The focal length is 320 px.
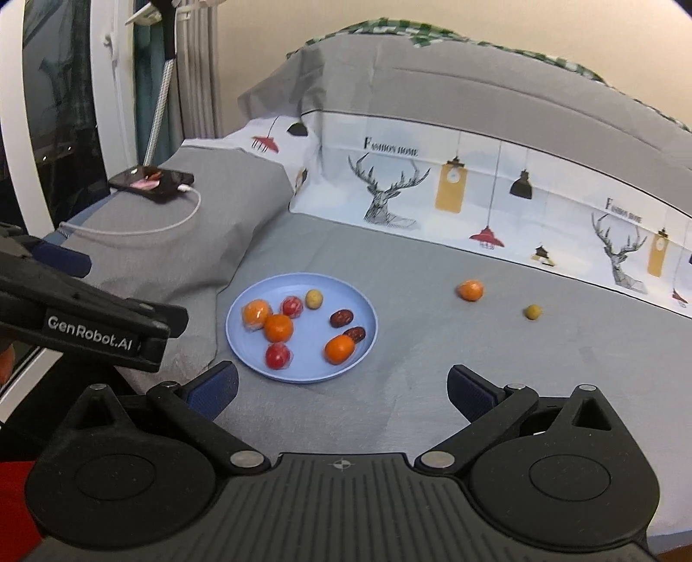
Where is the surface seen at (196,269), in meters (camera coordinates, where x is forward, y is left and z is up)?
(0.401, 0.199, 0.028)

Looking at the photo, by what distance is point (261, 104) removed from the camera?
2.622 ft

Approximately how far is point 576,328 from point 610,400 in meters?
0.150

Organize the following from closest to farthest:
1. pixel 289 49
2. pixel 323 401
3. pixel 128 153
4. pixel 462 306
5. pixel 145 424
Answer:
pixel 145 424 → pixel 323 401 → pixel 462 306 → pixel 289 49 → pixel 128 153

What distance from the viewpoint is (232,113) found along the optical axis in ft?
3.259

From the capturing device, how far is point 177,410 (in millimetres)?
73

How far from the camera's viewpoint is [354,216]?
0.699m

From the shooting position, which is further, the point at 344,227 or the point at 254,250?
the point at 344,227

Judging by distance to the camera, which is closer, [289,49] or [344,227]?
[344,227]

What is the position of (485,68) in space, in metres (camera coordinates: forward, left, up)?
(0.552, -0.318, 0.503)

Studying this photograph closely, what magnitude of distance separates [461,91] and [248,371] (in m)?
0.702

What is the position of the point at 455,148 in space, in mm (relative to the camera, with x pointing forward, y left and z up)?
(654, -251, 324)

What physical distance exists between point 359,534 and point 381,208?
72.0 cm

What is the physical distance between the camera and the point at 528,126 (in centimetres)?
57.6

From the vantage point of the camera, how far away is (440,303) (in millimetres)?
492

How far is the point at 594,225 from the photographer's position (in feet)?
1.951

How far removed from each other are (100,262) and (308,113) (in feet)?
2.050

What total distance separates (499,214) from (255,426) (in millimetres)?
654

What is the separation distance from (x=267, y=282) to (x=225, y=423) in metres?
0.221

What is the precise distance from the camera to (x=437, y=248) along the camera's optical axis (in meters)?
0.621

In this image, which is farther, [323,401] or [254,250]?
[254,250]

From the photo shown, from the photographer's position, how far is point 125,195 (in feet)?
1.267

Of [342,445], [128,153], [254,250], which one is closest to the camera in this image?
[342,445]
